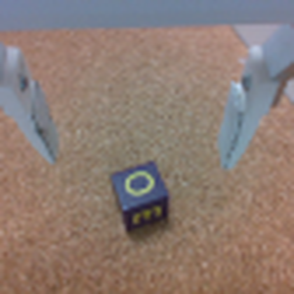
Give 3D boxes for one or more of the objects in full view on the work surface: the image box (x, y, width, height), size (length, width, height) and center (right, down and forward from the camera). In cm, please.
- dark purple cube: [112, 161, 56, 70]; [3.5, 3.5, 3.5]; [-0.5, 3.9, 28.3] cm

